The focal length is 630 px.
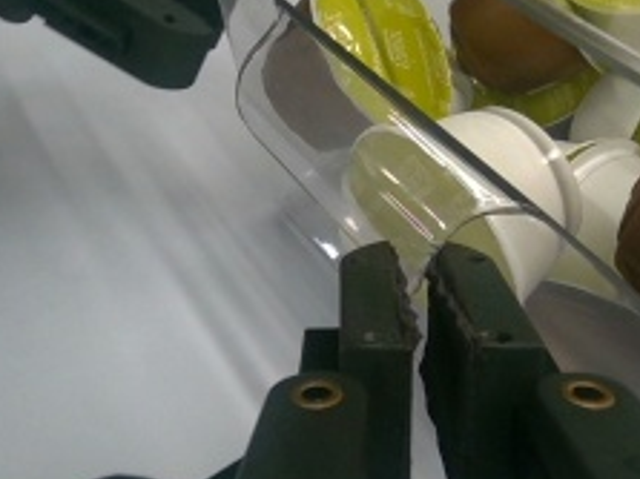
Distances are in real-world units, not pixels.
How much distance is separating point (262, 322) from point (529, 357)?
0.143 metres

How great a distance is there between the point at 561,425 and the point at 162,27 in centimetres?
13.9

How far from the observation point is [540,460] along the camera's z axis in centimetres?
6.7

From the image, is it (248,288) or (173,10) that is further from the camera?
(248,288)

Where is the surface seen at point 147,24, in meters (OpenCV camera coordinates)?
(-0.043, -0.054, 0.162)

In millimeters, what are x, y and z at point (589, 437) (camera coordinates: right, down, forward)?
(27, 20, 61)

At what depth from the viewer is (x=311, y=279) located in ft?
0.708

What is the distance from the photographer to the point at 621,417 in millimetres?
64

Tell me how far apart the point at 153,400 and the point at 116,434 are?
0.047 feet

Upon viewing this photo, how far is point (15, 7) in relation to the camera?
0.165 m

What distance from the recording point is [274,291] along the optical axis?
21.5cm

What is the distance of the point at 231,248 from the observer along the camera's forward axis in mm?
228

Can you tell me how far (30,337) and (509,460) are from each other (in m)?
0.184

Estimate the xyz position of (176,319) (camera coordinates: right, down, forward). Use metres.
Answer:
(-0.048, 0.027, 0.212)

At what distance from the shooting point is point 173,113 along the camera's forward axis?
0.276 metres

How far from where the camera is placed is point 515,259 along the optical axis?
10.0cm

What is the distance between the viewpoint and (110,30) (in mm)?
165

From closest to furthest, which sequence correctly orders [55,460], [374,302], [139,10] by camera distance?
[374,302], [139,10], [55,460]

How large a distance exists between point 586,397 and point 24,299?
20.4 centimetres

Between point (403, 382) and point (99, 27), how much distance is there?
13.3 centimetres

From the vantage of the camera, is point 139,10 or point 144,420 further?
point 144,420

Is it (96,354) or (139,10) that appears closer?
(139,10)

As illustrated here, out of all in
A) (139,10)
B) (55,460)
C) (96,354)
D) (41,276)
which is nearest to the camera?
(139,10)
